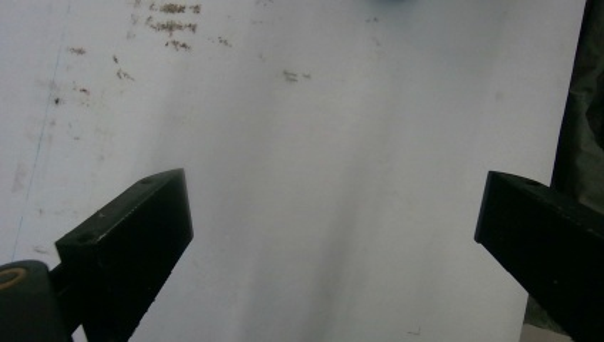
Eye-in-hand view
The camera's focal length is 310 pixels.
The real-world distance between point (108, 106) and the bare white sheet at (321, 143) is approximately 12.6 cm.
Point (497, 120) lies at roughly 18.2 cm from the camera.
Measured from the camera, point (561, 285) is 6.8 cm away.
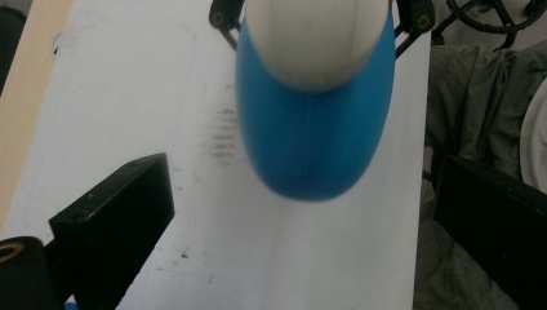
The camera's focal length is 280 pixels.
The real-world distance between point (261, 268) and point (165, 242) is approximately 11.8 cm.
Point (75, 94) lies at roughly 38.3 cm from the camera.
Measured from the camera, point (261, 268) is 31.7 cm away.
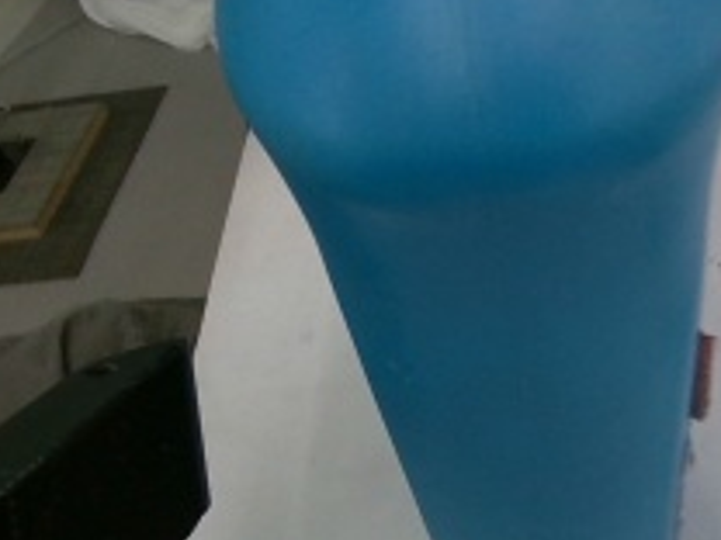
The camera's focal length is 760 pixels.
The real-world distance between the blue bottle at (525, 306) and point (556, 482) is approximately 3.1 cm.
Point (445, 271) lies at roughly 6.6 cm from the camera.
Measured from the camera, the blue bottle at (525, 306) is 6.8 cm away.
